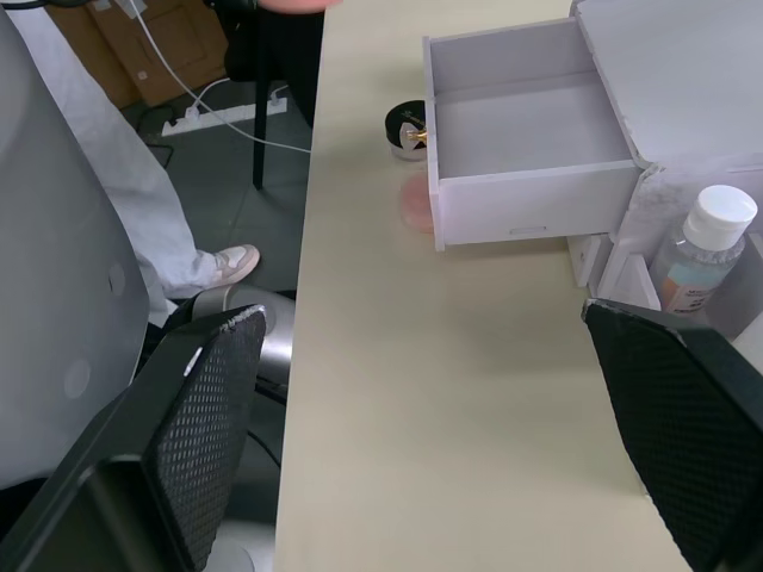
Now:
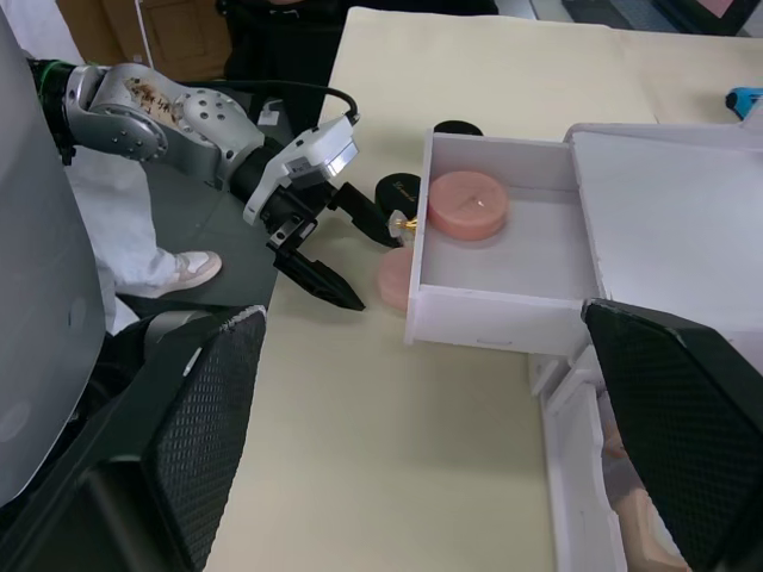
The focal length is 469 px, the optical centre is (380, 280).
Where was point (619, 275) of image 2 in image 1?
[648, 126]
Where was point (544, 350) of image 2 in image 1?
[582, 231]
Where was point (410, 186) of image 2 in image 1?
[417, 111]
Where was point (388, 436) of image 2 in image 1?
[437, 351]
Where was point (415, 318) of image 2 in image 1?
[441, 217]
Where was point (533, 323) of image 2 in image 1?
[564, 198]
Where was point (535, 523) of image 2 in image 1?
[604, 409]
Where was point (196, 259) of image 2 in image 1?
[234, 254]
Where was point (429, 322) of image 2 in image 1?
[456, 220]
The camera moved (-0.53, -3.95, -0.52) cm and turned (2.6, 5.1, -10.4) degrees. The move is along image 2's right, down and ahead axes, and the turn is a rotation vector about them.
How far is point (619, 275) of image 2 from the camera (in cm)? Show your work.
Same point in image 1: (648, 126)
Lens distortion: small
Corrected for the turn = (648, 126) rotated by (-2.6, -5.1, 10.4) degrees = (613, 200)
Parallax in y = 200 − 275 = -75 px
Pixels from centre = 200 − 280 = -80 px
Depth = (focal length × move down − pixels from centre × move ahead) / parallax = (469 × (-3.95) − (-80) × (-0.52)) / (-75) = (-1852.55 − 41.6) / (-75) = -1894.15 / (-75) = 25.3 cm
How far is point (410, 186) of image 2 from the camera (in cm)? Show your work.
Same point in image 1: (417, 111)
Lens distortion: small
Corrected for the turn = (417, 111) rotated by (-2.6, -5.1, 10.4) degrees = (403, 141)
Parallax in y = 141 − 186 = -45 px
Pixels from centre = 141 − 280 = -139 px
Depth = (focal length × move down − pixels from centre × move ahead) / parallax = (469 × (-3.95) − (-139) × (-0.52)) / (-45) = (-1852.55 − 72.28) / (-45) = -1924.83 / (-45) = 42.8 cm
